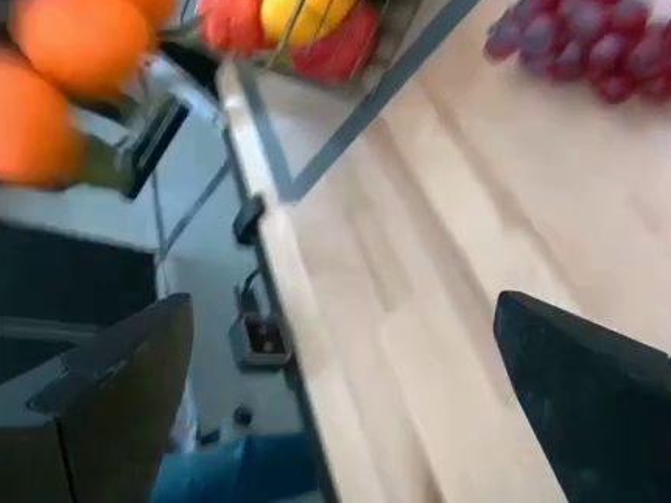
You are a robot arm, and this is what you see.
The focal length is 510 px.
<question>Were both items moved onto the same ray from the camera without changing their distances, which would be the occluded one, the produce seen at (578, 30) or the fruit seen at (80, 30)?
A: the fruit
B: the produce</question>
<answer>B</answer>
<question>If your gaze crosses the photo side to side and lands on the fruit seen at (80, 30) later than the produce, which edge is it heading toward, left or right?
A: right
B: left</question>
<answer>B</answer>
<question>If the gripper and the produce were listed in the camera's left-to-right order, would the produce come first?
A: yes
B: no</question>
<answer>B</answer>
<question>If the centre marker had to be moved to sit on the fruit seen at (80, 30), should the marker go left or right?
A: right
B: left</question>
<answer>B</answer>
